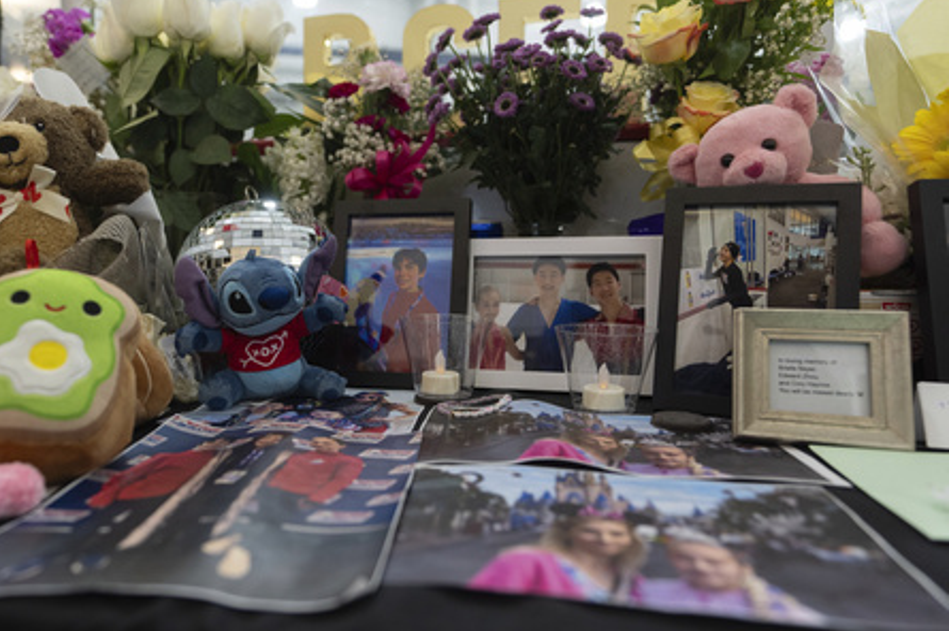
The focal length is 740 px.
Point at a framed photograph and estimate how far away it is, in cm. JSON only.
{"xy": [745, 276], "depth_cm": 71.7}
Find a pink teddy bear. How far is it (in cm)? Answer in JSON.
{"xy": [781, 163], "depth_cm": 72.7}
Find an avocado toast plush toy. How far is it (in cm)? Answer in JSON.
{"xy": [41, 374], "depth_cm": 51.4}
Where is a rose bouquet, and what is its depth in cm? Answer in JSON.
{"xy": [188, 92], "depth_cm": 93.9}
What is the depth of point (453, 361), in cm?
78.1
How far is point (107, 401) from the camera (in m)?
0.533
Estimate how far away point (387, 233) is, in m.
0.876
